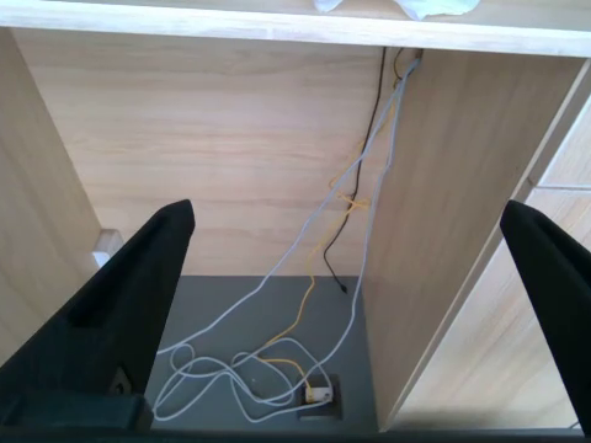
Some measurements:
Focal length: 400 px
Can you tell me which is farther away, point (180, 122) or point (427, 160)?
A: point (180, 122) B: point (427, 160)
A
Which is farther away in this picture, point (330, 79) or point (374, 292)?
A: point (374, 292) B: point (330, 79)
A
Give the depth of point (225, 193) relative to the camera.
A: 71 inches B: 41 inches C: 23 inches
B
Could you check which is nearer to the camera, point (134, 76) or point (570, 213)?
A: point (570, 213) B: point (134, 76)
A
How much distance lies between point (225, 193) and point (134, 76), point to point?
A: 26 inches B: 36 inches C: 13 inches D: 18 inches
C
